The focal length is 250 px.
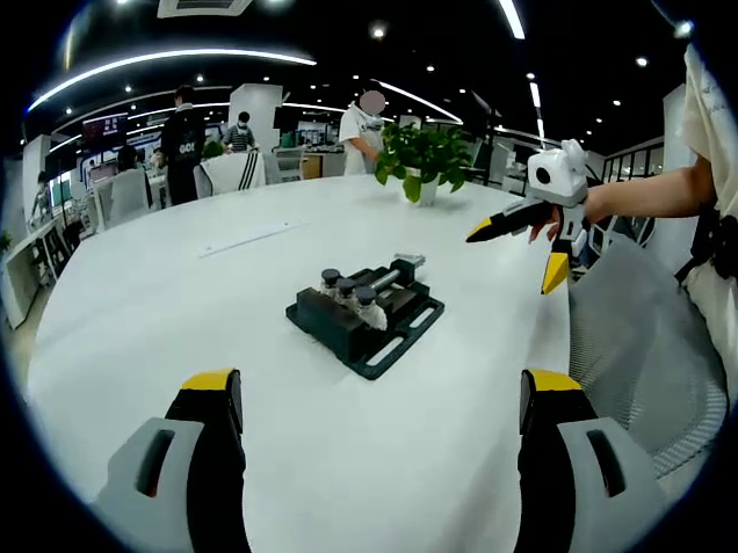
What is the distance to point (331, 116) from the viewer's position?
17.259ft

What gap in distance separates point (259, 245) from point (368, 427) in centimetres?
39.8

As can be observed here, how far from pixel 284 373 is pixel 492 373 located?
20.2cm

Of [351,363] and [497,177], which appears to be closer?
[351,363]

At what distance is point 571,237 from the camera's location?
208 millimetres

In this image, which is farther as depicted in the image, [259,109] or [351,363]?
[259,109]

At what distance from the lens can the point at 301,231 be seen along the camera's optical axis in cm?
52.6

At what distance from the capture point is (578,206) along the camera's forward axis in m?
0.212

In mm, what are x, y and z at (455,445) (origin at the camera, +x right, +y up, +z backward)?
(65, -132, -149)

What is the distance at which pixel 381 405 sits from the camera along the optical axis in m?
0.185

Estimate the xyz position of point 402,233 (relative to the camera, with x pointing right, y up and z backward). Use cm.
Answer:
(7.5, 9.7, -54.7)

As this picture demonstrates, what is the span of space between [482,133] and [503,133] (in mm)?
4324

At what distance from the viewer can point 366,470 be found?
0.133 meters

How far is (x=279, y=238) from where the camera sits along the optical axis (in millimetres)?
482

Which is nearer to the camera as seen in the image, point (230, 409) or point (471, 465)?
point (230, 409)

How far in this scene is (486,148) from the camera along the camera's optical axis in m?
1.821

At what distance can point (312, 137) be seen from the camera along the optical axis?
527.5cm

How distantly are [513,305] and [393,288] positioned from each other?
187 millimetres

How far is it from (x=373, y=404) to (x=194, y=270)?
361mm

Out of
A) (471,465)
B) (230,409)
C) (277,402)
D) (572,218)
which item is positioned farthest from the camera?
(572,218)

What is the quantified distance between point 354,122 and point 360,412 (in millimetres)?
1691

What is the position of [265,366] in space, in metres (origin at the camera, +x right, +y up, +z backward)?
(-0.099, -0.086, -0.208)

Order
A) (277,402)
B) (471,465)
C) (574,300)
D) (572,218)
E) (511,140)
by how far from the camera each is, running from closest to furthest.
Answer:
1. (471,465)
2. (277,402)
3. (572,218)
4. (574,300)
5. (511,140)
